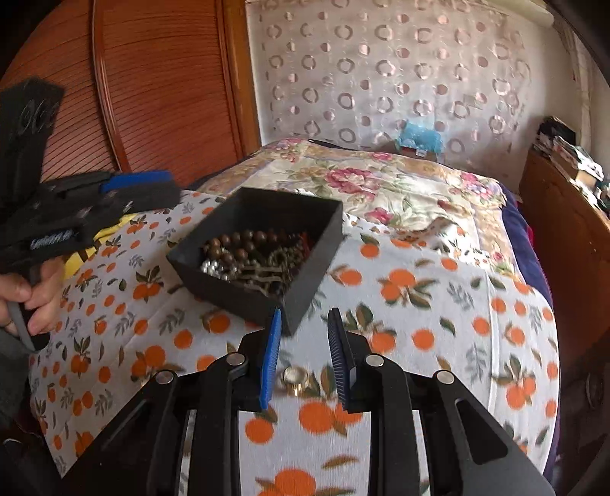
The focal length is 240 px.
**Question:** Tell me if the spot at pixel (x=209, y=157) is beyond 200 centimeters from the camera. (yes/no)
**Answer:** no

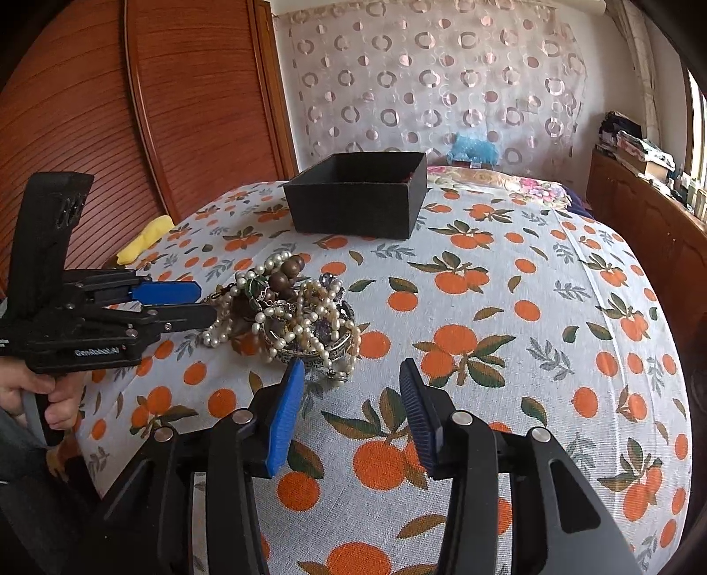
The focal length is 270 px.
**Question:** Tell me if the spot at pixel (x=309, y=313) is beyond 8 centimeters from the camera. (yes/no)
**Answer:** yes

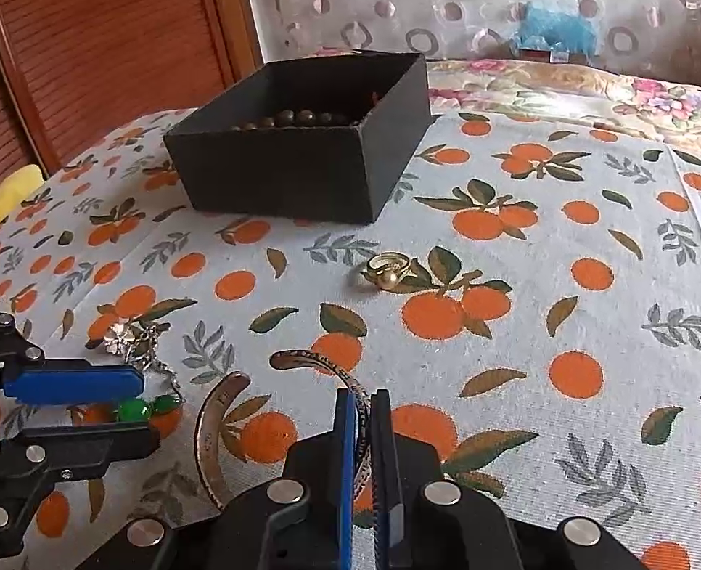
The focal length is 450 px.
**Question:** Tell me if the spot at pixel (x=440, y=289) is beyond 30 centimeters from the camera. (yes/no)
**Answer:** no

